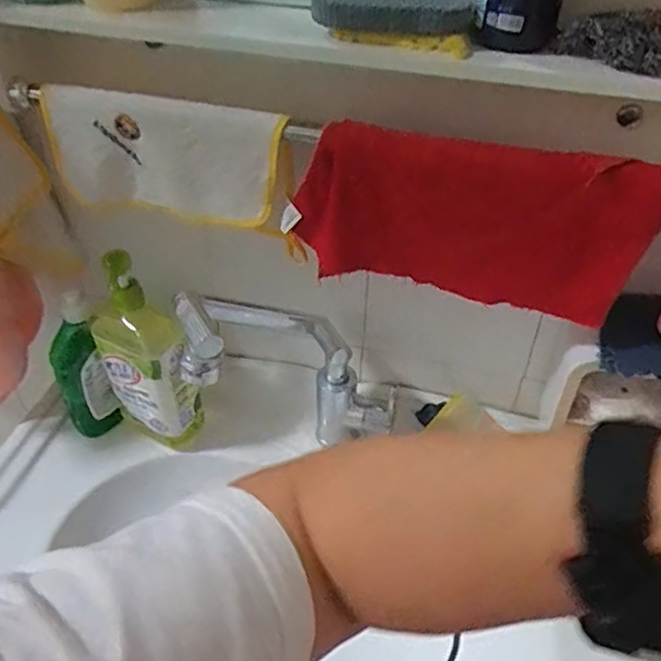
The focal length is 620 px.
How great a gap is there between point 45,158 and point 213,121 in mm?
249

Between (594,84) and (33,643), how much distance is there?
44.6 cm

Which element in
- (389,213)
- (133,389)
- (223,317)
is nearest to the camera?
(389,213)

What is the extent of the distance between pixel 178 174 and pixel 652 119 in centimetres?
42.3

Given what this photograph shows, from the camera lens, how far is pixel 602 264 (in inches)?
21.03

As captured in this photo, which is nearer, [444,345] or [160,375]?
[160,375]

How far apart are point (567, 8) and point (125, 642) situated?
0.512m

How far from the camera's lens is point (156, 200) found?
2.100ft

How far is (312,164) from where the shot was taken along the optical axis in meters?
0.549

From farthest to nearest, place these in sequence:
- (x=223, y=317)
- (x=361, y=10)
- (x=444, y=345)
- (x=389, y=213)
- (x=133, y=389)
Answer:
(x=444, y=345), (x=133, y=389), (x=223, y=317), (x=389, y=213), (x=361, y=10)

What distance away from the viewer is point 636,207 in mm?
499

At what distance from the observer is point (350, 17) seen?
46.7cm

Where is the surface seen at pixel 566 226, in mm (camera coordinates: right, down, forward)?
(201, -89, 526)

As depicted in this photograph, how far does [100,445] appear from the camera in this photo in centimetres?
82.0

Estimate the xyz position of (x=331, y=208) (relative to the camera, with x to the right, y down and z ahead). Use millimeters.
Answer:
(1, -114, 580)

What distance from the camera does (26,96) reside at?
56.2 cm

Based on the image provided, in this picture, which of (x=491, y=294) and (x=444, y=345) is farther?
(x=444, y=345)

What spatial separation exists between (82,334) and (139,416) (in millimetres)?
120

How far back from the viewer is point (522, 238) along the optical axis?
551mm

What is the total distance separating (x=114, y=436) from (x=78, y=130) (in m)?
0.410

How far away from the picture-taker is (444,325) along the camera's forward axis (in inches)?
31.10

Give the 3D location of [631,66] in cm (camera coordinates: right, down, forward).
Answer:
(21.3, -18.6, 43.6)

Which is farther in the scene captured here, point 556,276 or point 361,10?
point 556,276
